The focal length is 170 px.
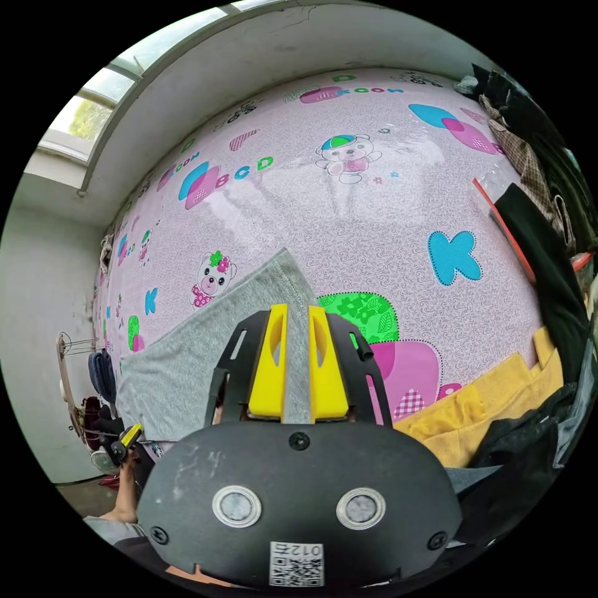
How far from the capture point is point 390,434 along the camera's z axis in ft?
0.141

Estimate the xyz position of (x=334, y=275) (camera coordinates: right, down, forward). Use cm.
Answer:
(4.3, -3.3, 19.6)

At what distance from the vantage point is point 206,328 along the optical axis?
0.256m

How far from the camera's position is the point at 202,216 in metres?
0.294

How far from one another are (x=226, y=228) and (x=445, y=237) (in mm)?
318

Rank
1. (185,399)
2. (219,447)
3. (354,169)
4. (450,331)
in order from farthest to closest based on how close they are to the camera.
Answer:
(185,399) > (354,169) > (450,331) > (219,447)

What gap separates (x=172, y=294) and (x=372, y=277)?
0.362 meters

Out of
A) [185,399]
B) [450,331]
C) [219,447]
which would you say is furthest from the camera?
[185,399]

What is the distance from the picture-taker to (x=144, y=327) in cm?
34.9

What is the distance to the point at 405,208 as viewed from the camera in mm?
172

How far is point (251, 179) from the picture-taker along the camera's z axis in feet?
0.855

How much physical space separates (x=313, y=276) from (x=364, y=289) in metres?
0.061

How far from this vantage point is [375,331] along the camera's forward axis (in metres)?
0.176

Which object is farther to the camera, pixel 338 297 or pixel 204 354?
pixel 204 354

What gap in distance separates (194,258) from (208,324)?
5.16 inches

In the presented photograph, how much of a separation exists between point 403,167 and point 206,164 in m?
0.443

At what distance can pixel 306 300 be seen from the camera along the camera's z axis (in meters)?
0.204

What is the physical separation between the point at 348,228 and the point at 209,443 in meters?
0.224

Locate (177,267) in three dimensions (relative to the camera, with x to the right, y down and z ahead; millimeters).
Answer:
(-246, -75, 307)

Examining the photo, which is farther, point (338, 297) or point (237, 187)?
point (237, 187)

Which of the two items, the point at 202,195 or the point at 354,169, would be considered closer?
the point at 354,169

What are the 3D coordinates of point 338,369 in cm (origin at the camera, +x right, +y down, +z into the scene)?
(1.8, 2.9, 7.4)

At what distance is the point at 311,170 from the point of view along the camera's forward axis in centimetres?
22.1
